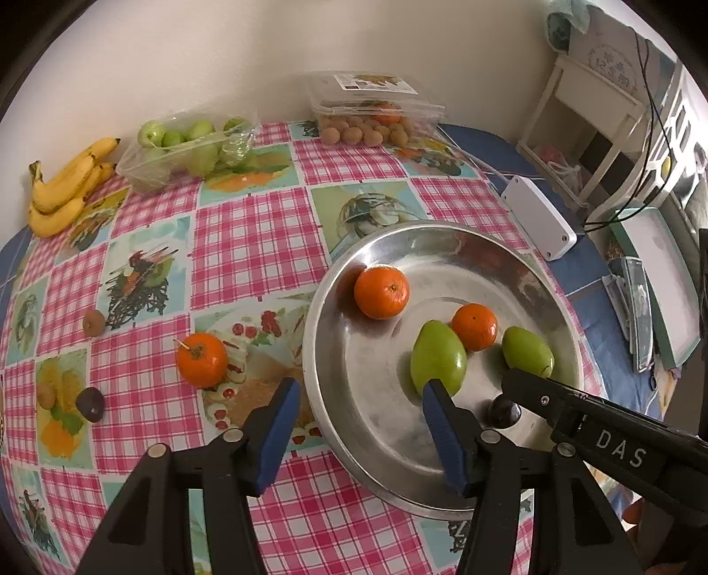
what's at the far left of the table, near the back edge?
it's a bunch of yellow bananas.
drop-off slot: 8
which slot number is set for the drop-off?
the drop-off slot is 8.
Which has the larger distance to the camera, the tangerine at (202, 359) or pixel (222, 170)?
pixel (222, 170)
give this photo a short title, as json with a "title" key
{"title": "robot grippers sorting fruit on a checkered tablecloth"}
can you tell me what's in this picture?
a black two-armed gripper setup reaches over a table with a patterned pink tablecloth, where fruit sits in a metal bowl, in plastic containers and loose on the cloth.
